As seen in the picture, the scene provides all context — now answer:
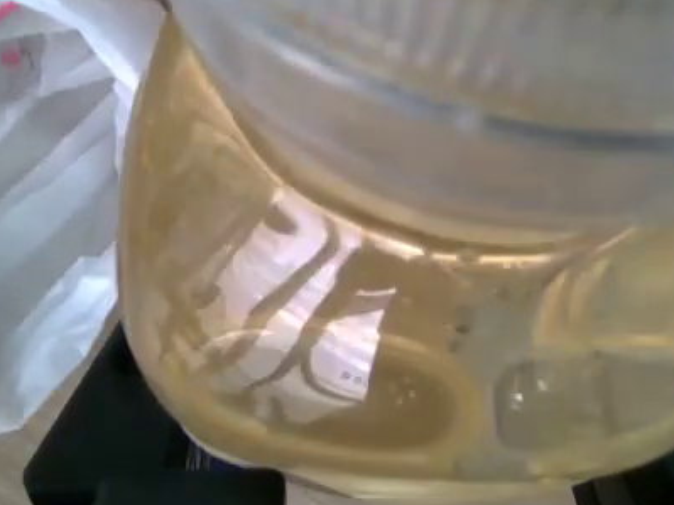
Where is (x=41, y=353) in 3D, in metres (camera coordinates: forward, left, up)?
(0.283, 0.154, -0.053)

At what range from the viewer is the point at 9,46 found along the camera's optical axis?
1.165 ft

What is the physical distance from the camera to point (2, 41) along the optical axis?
35.0cm

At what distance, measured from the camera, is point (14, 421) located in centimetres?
27.5

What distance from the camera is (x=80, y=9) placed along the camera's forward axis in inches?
11.57

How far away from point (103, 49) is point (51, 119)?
99 mm

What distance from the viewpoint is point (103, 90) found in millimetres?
372

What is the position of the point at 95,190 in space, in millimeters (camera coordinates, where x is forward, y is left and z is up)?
(350, 156, 40)

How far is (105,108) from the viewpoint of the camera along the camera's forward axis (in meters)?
0.366

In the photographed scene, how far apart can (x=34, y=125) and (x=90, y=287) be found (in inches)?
5.78

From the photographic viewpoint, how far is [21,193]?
338 millimetres

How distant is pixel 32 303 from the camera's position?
313 millimetres

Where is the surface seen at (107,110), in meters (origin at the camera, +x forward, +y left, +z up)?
(0.366, 0.156, 0.096)

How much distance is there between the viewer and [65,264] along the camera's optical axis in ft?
1.082

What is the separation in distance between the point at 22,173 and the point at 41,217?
0.035 metres
